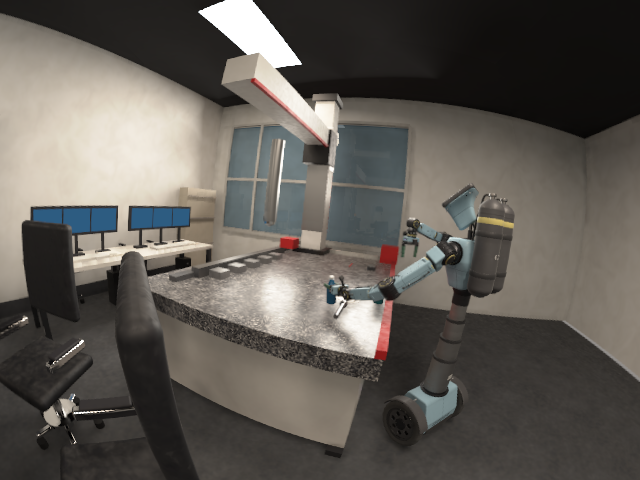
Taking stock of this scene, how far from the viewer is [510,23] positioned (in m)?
1.365

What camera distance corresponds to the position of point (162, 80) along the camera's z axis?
318.3cm

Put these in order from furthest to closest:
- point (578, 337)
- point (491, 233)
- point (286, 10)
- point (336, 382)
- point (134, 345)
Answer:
point (578, 337) > point (286, 10) > point (336, 382) > point (491, 233) > point (134, 345)

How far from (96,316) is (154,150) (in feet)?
8.798

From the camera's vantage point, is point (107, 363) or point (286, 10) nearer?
point (107, 363)

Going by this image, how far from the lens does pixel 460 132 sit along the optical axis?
3.605 m

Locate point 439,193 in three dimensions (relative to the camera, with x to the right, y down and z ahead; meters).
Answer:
(1.907, -0.742, 3.816)

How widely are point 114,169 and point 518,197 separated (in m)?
6.251

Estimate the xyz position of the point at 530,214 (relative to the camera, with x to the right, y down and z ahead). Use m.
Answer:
(3.520, -0.426, 3.348)

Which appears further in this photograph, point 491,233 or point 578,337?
point 578,337

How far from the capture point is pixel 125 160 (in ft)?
9.733

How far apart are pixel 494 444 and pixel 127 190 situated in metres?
5.033

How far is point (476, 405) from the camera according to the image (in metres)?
1.570

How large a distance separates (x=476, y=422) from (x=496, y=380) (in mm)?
742

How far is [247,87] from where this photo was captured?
161.5cm

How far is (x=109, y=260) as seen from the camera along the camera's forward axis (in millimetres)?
2037

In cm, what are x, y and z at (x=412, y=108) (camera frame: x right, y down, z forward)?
(155.2, -220.6, 380.0)

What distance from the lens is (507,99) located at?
2.799 meters

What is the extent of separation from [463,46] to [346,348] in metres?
3.156

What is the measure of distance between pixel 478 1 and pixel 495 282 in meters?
2.356

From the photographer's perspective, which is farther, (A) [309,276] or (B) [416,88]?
(B) [416,88]

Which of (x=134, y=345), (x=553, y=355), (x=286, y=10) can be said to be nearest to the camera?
(x=134, y=345)

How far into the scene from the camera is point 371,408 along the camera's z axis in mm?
1645
